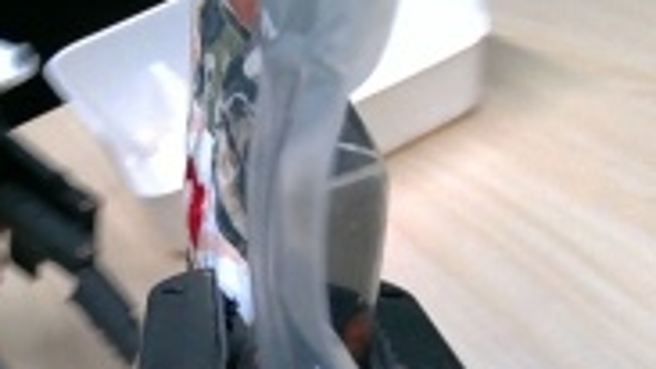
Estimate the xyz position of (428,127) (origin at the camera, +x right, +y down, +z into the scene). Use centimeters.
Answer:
(5.6, -3.2, 48.1)

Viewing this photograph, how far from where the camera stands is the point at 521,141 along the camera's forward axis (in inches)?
18.28

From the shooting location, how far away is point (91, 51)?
492 mm

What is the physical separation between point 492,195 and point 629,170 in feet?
0.216

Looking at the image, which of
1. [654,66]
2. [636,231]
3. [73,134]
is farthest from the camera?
[73,134]

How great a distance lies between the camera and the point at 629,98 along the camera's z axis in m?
0.478

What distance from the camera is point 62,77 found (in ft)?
1.559

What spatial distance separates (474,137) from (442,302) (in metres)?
0.134

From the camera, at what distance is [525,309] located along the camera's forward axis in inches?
14.20

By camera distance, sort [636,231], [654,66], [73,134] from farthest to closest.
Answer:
[73,134]
[654,66]
[636,231]

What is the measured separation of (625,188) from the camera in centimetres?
41.6

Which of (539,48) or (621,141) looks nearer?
(621,141)

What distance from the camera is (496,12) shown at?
0.594 m

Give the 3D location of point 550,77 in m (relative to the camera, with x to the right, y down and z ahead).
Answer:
(0.131, -0.063, 0.512)

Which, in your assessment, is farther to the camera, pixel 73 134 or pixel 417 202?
pixel 73 134

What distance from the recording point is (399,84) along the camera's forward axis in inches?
17.66

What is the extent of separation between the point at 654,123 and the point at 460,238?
0.421ft

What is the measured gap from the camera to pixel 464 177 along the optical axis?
1.466 feet

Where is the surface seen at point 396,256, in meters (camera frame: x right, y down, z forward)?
(0.033, 0.037, 0.406)

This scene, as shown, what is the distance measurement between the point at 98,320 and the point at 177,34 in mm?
280

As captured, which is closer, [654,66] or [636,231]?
[636,231]

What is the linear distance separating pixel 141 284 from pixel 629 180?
258 millimetres

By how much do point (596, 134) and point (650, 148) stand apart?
2.9 cm
